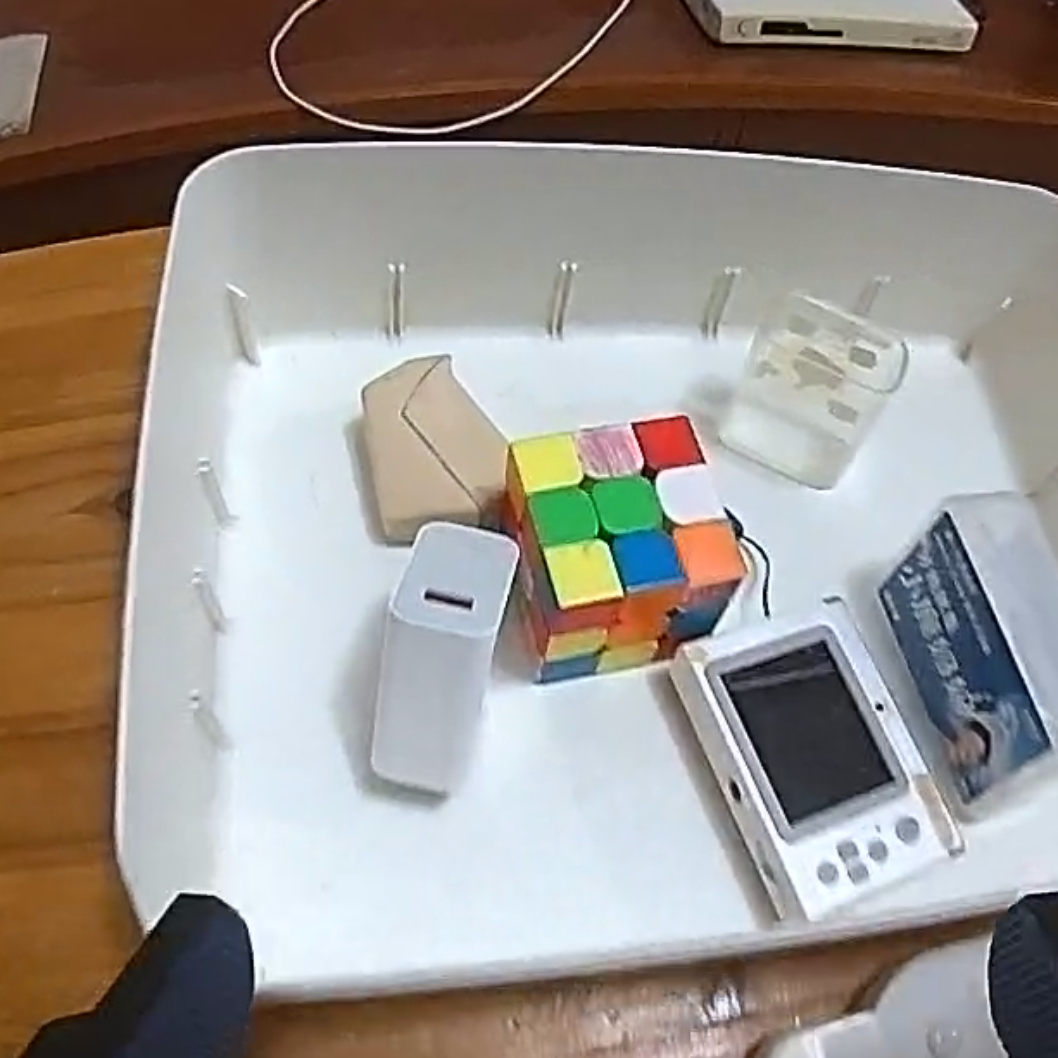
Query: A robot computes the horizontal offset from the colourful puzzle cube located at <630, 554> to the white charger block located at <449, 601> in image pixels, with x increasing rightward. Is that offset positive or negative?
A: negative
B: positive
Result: A
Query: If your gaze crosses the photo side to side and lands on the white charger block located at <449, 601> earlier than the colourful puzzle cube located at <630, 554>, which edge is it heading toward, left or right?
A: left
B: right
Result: B
